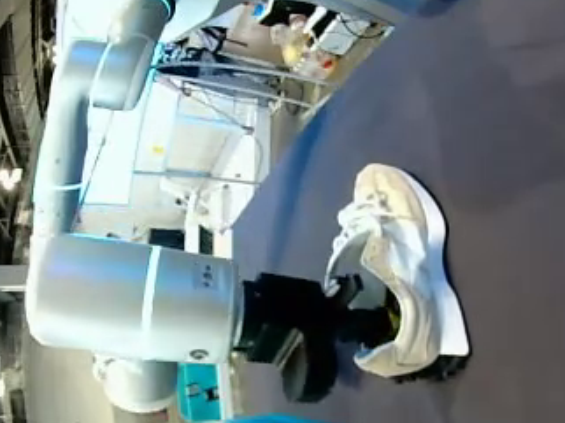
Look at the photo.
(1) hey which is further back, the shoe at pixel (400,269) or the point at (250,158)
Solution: The point at (250,158).
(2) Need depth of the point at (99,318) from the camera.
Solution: 26.1 centimeters.
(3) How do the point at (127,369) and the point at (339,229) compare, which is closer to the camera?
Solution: The point at (127,369).
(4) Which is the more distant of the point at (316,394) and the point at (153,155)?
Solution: The point at (153,155).
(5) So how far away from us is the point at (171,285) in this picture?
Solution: 28.2 centimeters.
